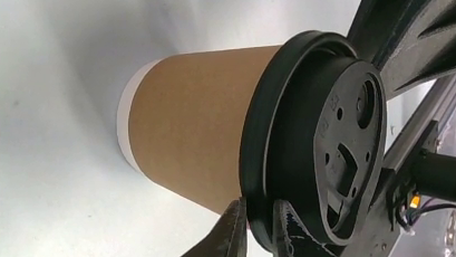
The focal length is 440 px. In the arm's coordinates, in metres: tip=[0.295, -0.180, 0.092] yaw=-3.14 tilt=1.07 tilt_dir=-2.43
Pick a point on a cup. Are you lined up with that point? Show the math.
Cup: pixel (195, 126)
Where the gripper would land if lowered straight down: (191, 191)
Offset right in the image: about -0.001 m
Offset up in the image: about 0.026 m
Image right, in the arm's axes = (cos(yaw), sin(yaw)) = (cos(-3.14), sin(-3.14)) = (-1.000, -0.002)
Image up, in the arm's axes = (-sin(yaw), cos(yaw)) = (0.002, -1.000)
Move = offset right * image right + offset up * image up = -0.001 * (-1.000, -0.002) + 0.026 * (0.002, -1.000) = (0.001, -0.026) m
New position = tip + move = (0.295, -0.180) + (0.001, -0.026) = (0.296, -0.206) m
Length of the move = sqrt(0.001^2 + (-0.026)^2) = 0.026 m
Lined up (within 0.02 m)? 0.026 >= 0.02, so no
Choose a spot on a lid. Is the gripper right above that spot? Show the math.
Lid: pixel (332, 149)
Where the gripper would land if lowered straight down: (191, 191)
Offset right in the image: about 0.021 m
Offset up in the image: about 0.019 m
Image right, in the arm's axes = (cos(yaw), sin(yaw)) = (cos(-3.14), sin(-3.14)) = (-1.000, -0.002)
Image up, in the arm's axes = (-sin(yaw), cos(yaw)) = (0.002, -1.000)
Move = offset right * image right + offset up * image up = 0.021 * (-1.000, -0.002) + 0.019 * (0.002, -1.000) = (-0.021, -0.019) m
New position = tip + move = (0.295, -0.180) + (-0.021, -0.019) = (0.274, -0.199) m
Length of the move = sqrt((-0.021)^2 + (-0.019)^2) = 0.028 m
Lined up (within 0.02 m)? 0.028 >= 0.02, so no
